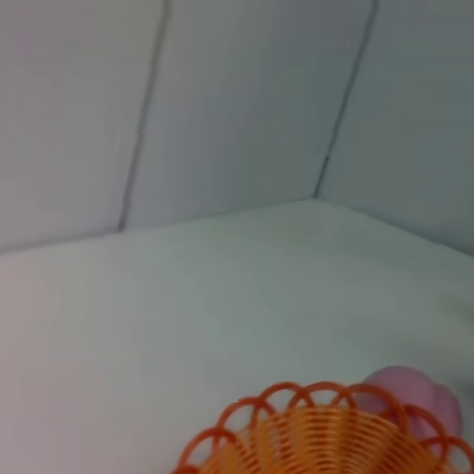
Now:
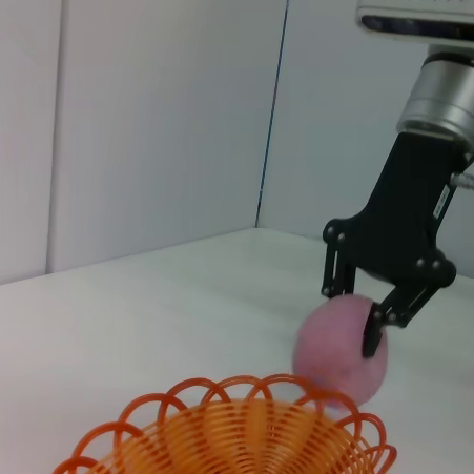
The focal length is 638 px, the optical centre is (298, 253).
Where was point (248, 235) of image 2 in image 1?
[312, 210]
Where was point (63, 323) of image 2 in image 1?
[141, 289]
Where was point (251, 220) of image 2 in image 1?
[311, 187]
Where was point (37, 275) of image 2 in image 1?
[111, 232]
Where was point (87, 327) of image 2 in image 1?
[164, 296]
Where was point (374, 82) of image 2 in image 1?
[461, 62]
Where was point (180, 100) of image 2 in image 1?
[265, 63]
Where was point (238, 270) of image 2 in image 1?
[302, 245]
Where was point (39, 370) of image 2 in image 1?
[123, 342]
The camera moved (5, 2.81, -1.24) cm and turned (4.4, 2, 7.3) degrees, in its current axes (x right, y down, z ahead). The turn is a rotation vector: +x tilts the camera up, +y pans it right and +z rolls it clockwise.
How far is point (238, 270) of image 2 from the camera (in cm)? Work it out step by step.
Match in image 1: (302, 245)
Lens distortion: small
Without the rotation = (302, 245) rotated by (-4.4, -2, -7.3) degrees = (282, 295)
Parallax in x = 282 - 238 = 44 px
Pixels from centre = 282 - 298 = -16 px
Depth = (focal length * move right - pixels from centre * move ahead) / parallax = (638 * 5 - (-16) * (-1.24)) / 44 = (3190 - 19.84) / 44 = 3170.16 / 44 = 72.0 cm
